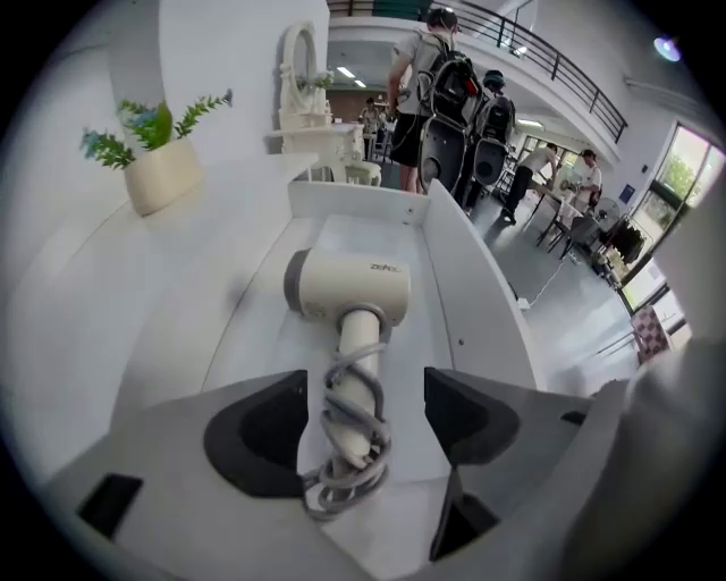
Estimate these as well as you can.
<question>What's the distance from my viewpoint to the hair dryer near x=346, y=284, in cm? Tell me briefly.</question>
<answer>The distance from the camera to the hair dryer near x=346, y=284 is 14.6 centimeters.</answer>
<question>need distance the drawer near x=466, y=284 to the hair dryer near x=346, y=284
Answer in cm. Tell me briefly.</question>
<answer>Straight-line distance, the drawer near x=466, y=284 to the hair dryer near x=346, y=284: 13.3 centimeters.</answer>
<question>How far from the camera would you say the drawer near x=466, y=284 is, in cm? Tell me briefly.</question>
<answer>From the viewpoint of this photo, the drawer near x=466, y=284 is 17.7 centimeters away.</answer>
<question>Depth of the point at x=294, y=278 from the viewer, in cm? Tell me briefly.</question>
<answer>The range from the camera to the point at x=294, y=278 is 14.4 centimeters.</answer>
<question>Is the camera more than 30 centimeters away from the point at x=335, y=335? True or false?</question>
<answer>false</answer>
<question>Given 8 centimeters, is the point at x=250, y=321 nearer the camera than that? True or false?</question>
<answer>false</answer>
